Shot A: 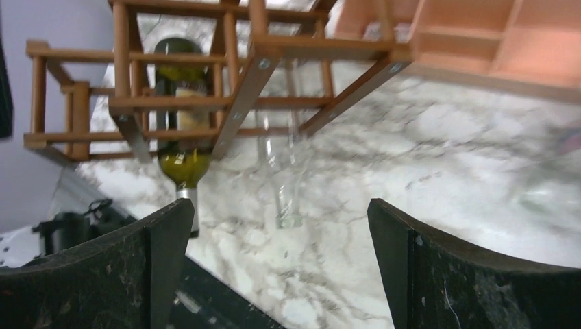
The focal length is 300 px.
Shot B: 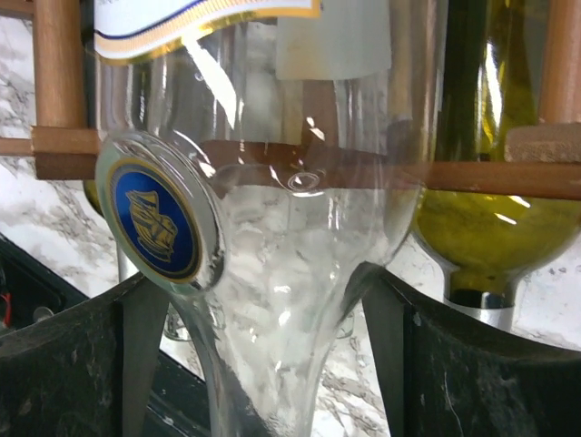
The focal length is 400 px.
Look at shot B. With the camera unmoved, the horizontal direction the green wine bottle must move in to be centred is left.
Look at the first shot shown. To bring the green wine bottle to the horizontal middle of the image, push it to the right.
